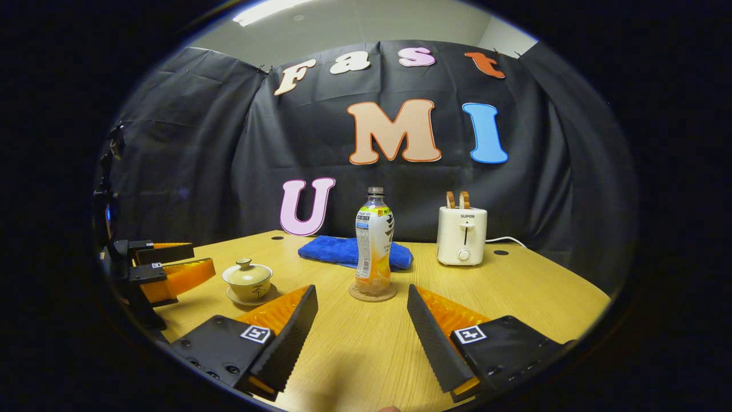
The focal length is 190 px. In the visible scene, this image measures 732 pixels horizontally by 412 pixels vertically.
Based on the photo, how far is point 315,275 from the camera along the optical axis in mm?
358

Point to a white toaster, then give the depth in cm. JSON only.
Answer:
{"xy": [462, 234], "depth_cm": 36.3}

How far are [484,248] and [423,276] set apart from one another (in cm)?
16.4

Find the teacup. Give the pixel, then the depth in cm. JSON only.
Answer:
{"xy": [247, 280], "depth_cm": 21.1}

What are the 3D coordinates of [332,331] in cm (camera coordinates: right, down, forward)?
(-4.4, 17.2, 17.9)

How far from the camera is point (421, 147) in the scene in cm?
58.2

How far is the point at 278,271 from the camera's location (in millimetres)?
365

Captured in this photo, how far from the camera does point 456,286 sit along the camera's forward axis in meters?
0.284

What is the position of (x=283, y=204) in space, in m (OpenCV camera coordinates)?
(-0.400, -0.034, 0.809)

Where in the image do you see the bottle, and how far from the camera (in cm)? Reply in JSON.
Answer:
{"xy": [373, 246], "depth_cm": 25.7}

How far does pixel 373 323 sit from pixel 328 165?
685 millimetres

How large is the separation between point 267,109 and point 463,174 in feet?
3.594

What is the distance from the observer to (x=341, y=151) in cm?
70.8

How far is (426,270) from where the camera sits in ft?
1.231

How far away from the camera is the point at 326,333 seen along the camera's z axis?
17.4 centimetres

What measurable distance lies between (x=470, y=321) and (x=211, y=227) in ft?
3.700

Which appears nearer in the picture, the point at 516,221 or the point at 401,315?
the point at 401,315

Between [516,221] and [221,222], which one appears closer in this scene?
[516,221]

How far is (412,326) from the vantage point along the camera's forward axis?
18.6cm
